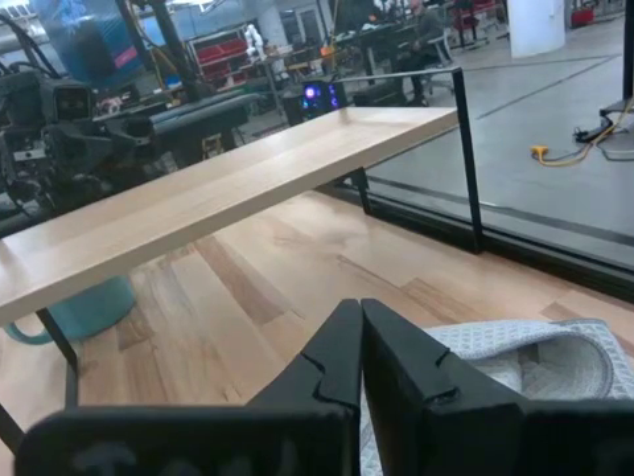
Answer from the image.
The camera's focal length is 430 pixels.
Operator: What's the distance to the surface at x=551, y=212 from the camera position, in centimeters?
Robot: The camera is 212.1 centimeters from the surface at x=551, y=212.
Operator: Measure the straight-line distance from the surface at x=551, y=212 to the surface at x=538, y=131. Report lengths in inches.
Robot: About 49.9 inches apart.
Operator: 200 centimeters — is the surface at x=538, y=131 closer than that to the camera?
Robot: No.
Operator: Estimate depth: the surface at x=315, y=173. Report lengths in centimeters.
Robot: It's roughly 32.1 centimeters from the lens.
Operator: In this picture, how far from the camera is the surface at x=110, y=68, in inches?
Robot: Approximately 38.7 inches.
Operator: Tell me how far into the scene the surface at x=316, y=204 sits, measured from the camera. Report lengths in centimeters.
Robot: About 68.2 centimeters from the camera.
